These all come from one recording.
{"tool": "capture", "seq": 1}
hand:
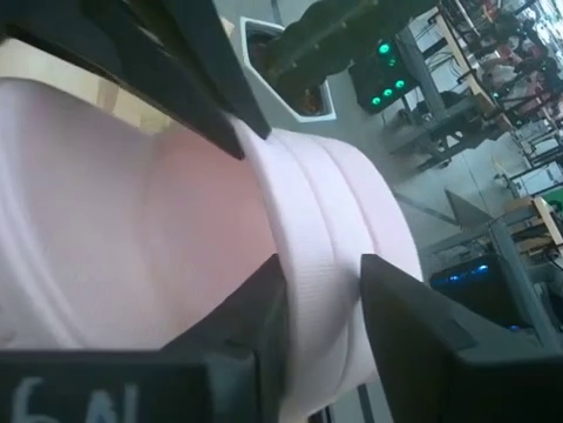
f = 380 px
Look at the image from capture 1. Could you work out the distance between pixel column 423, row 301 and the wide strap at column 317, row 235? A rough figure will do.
About 3cm
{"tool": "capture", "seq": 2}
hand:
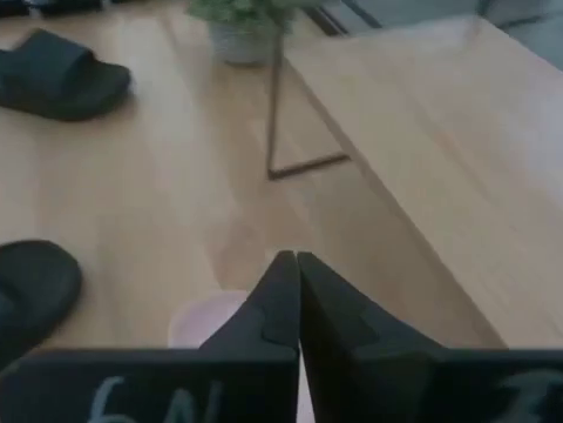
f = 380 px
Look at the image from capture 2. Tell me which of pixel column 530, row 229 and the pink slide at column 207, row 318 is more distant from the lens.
The pink slide at column 207, row 318
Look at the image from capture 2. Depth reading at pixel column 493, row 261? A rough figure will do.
About 19cm
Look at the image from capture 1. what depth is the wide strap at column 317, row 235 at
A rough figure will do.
About 10cm
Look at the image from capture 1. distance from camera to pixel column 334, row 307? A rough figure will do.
About 10cm
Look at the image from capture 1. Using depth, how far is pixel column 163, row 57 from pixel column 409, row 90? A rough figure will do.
About 316cm
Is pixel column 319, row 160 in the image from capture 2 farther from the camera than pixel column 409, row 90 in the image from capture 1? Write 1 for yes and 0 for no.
0
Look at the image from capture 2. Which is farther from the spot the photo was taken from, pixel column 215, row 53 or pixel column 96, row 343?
Pixel column 215, row 53
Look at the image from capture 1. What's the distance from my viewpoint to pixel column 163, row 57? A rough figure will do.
About 9cm
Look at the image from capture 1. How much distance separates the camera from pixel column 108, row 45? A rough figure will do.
About 8cm
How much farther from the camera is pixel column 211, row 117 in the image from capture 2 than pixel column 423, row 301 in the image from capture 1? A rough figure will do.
39cm
